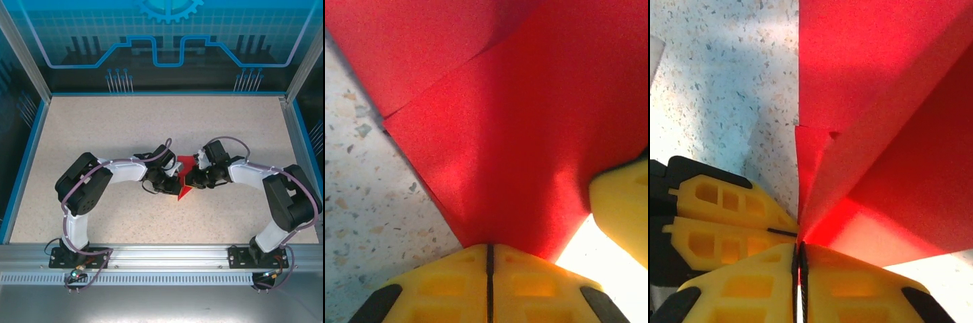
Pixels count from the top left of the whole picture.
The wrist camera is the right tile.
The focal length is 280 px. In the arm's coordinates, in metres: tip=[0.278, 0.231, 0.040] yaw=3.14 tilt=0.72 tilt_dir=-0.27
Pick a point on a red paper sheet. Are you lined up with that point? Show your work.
Red paper sheet: at (910, 120)
Where the gripper would land if lowered straight down: (844, 223)
Error right in the picture ≈ 0.022 m
Error up in the picture ≈ 0.044 m
Picture right, in the arm's axes = (cos(yaw), sin(yaw)) = (cos(3.14), sin(3.14)) = (-1.000, 0.002)
Picture up, in the arm's axes = (-sin(yaw), cos(yaw)) = (-0.002, -1.000)
Move = error right × picture right + error up × picture up = 0.022 × (-1.000, 0.002) + 0.044 × (-0.002, -1.000) = (-0.022, -0.044) m
New position = tip + move = (0.278, 0.231) + (-0.022, -0.044) = (0.256, 0.187) m
Distance to move = √((-0.022)² + (-0.044)²) = 0.049 m
Lined up (within 0.02 m)? 0.049 ≥ 0.02, so no
